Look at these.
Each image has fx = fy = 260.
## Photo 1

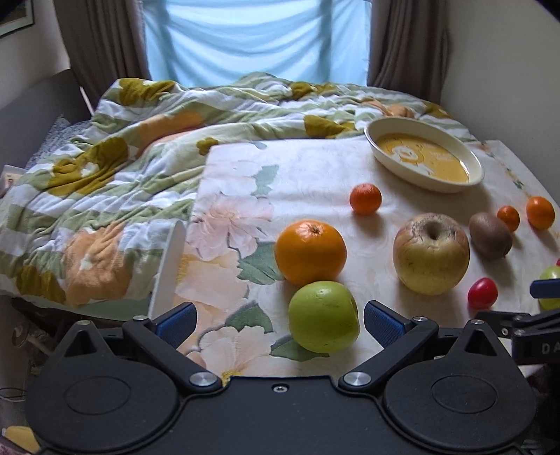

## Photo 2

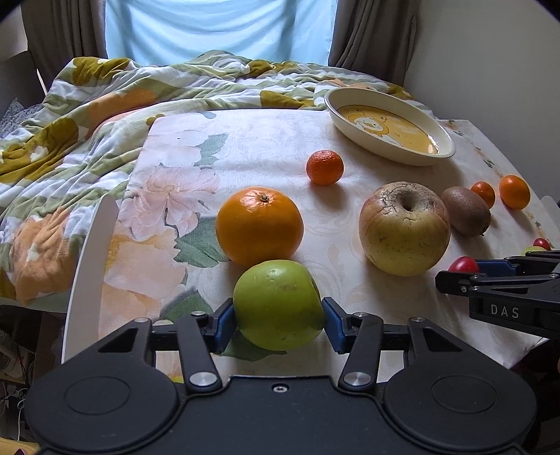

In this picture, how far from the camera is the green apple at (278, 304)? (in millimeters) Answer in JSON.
{"result_mm": 118}
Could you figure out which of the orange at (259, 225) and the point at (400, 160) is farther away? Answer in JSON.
{"result": "point at (400, 160)"}
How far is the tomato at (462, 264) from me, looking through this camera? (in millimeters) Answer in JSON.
{"result_mm": 178}
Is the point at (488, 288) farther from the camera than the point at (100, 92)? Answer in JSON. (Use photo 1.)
{"result": false}
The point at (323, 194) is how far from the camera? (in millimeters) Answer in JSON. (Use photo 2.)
{"result_mm": 238}
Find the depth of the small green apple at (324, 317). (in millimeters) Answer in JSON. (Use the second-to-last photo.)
{"result_mm": 160}
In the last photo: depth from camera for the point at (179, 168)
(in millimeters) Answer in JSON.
{"result_mm": 244}
